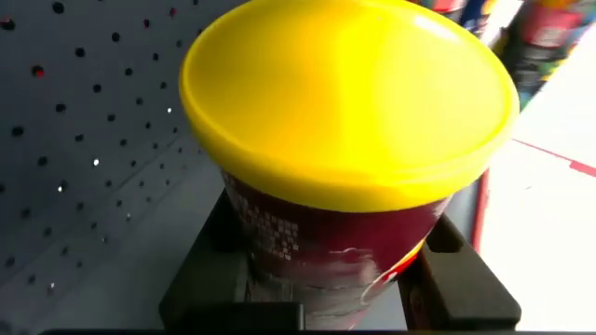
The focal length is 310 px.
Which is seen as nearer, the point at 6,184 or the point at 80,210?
the point at 6,184

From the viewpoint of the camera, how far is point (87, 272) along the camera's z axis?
0.839 ft

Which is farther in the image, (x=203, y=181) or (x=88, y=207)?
(x=203, y=181)

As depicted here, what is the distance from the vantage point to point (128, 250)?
0.896 ft

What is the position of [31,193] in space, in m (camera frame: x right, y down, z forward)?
(-0.176, 0.012, 0.198)

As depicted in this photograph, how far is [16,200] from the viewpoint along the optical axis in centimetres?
19.2

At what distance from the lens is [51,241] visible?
0.222 meters

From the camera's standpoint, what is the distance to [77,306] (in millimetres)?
240

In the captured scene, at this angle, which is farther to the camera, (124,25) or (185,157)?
(185,157)

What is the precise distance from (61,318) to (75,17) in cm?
21.8

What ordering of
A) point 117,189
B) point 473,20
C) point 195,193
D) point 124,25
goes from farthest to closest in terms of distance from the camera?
point 473,20 > point 195,193 > point 117,189 > point 124,25

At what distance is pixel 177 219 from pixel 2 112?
159mm

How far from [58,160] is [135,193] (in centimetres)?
8.0

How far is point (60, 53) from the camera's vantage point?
0.593 ft

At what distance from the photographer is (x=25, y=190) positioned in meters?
0.194

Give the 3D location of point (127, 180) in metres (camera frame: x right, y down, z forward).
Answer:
(-0.152, 0.005, 0.266)

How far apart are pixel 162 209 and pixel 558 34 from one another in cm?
40.2

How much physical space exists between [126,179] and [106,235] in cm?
5.2

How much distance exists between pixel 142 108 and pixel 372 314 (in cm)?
25.6

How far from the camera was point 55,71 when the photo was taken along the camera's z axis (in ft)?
0.596

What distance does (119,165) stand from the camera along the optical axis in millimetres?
253

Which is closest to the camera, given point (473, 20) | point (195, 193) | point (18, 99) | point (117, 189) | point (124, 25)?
point (18, 99)

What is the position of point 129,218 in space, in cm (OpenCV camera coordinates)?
(-15.8, 4.0, 28.2)
